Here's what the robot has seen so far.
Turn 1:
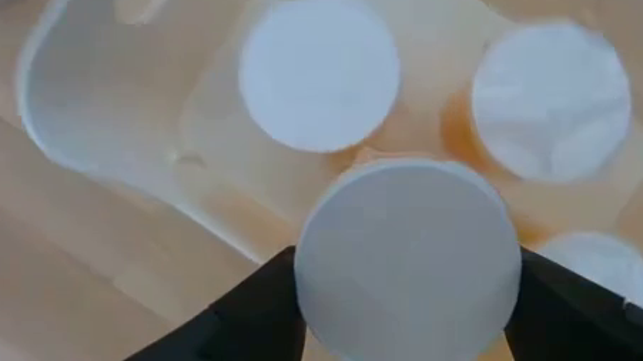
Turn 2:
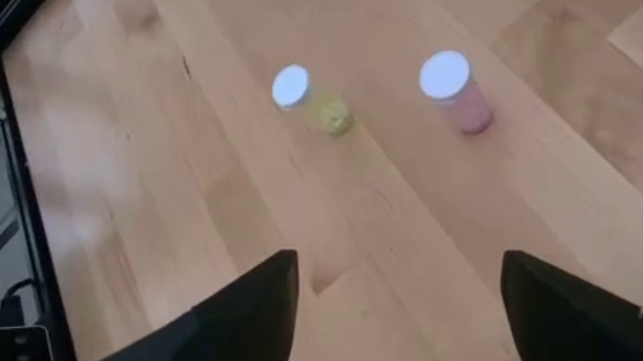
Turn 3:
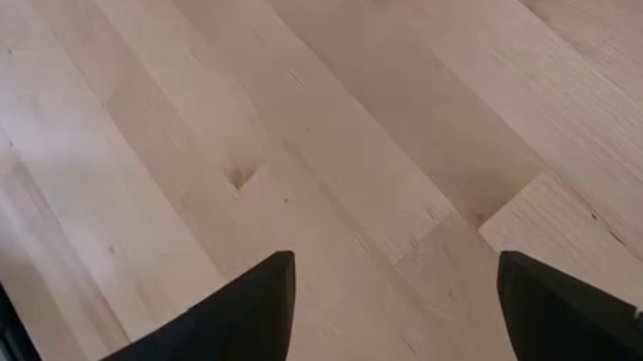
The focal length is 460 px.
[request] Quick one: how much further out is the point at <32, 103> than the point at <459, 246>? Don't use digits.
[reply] Sixteen centimetres
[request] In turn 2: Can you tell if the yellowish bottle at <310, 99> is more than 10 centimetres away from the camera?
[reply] Yes
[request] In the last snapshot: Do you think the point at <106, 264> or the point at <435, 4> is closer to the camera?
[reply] The point at <435, 4>
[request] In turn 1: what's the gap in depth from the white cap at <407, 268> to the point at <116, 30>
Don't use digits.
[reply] Five centimetres
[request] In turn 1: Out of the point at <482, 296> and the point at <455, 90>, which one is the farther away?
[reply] The point at <455, 90>
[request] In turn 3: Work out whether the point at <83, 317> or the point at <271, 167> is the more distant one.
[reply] The point at <83, 317>
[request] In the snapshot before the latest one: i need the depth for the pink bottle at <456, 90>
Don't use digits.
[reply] Twenty-two centimetres
